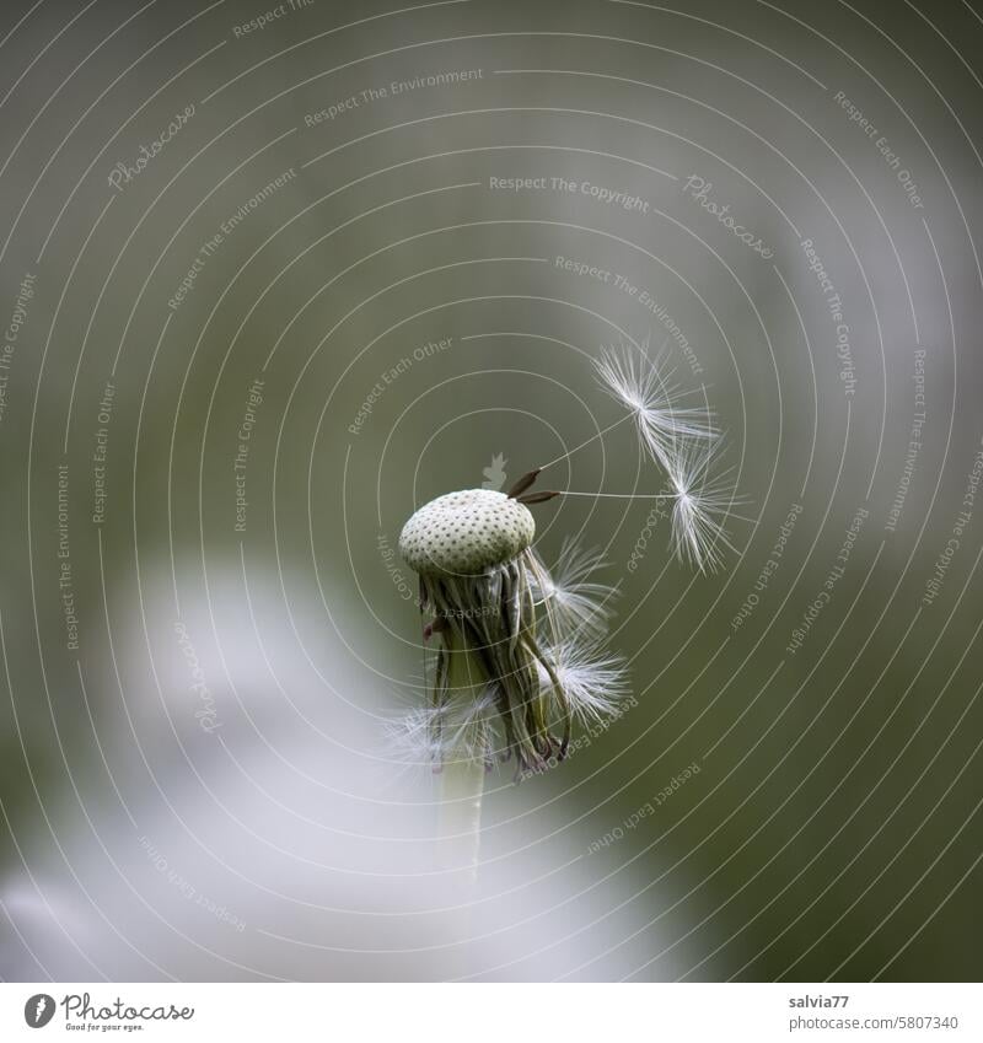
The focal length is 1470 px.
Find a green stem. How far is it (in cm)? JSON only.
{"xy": [462, 773], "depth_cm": 14.2}
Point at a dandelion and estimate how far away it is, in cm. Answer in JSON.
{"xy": [538, 608], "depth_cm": 14.0}
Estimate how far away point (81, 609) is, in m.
0.146
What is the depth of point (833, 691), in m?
0.150
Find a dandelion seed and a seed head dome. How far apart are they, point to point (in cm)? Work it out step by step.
Dandelion seed: at (699, 509), depth ≈ 14.8 cm
Seed head dome: at (466, 533), depth ≈ 12.9 cm
Offset across the image ≈ 2.3 cm
Depth offset = 14.8 − 12.9 = 1.9 cm
Straight-line distance = √(offset across the image² + depth offset²) = √(2.3² + 1.9²) = 3.0 cm
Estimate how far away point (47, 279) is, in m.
0.148
